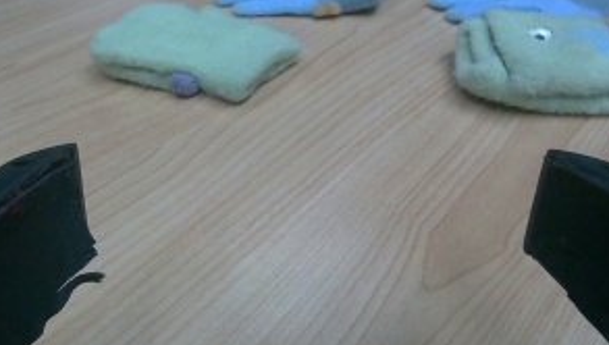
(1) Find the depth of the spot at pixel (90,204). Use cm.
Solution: approx. 18 centimeters
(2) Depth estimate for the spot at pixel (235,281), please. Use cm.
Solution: approx. 15 centimeters
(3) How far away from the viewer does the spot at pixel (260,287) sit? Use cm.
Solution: approx. 15 centimeters
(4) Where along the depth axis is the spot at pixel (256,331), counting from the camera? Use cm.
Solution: approx. 14 centimeters
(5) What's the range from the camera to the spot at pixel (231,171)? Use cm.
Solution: approx. 19 centimeters
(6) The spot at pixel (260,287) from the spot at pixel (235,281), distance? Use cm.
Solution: approx. 1 centimeter
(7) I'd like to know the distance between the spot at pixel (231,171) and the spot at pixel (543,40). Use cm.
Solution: approx. 16 centimeters
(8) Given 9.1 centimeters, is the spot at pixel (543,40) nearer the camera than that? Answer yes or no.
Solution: no
